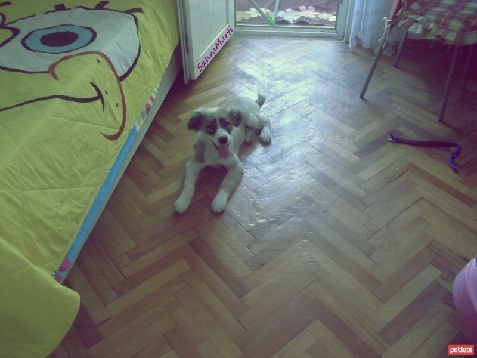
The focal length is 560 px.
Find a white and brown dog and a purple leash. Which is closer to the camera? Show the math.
White and brown dog: at (223, 145), depth ≈ 211.4 cm
Purple leash: at (430, 145), depth ≈ 234.2 cm
Comparison: 211.4 < 234.2
Closer to the camera: white and brown dog
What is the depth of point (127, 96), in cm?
210.8
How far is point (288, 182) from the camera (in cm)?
220.0
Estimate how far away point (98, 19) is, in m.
2.177
